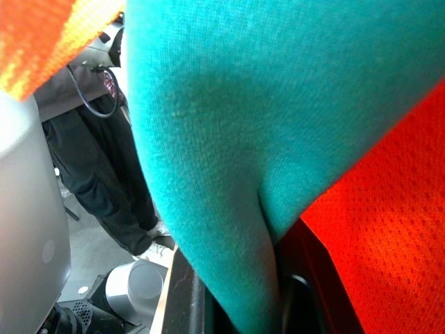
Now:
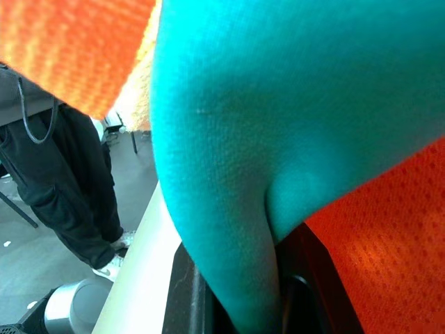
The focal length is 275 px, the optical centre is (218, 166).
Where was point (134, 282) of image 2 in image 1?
hidden
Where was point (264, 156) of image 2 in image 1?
moved
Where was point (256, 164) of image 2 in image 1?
moved
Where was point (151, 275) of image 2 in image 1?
hidden
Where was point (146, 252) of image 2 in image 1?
hidden
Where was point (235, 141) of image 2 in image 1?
moved
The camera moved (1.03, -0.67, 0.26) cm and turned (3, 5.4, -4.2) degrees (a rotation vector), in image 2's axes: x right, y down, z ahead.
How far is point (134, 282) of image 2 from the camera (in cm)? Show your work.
Same point in image 1: hidden, so can't triangulate
Depth by eye: about 25.3 cm
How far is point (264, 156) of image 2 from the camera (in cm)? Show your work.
Same point in image 1: it moved, so can't triangulate
Depth by eye: about 5.5 cm
